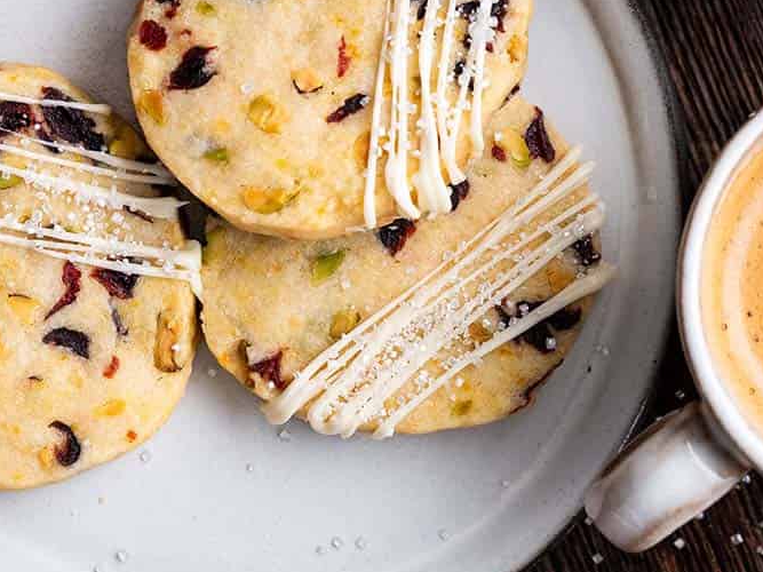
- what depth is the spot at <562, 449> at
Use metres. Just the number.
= 0.408
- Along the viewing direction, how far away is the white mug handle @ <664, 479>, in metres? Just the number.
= 0.363
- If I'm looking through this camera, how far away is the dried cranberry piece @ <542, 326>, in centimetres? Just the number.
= 40.3
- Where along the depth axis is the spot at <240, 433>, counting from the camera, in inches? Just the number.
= 16.0
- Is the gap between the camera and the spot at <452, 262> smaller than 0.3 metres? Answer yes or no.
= no
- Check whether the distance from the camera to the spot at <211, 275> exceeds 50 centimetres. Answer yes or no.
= no
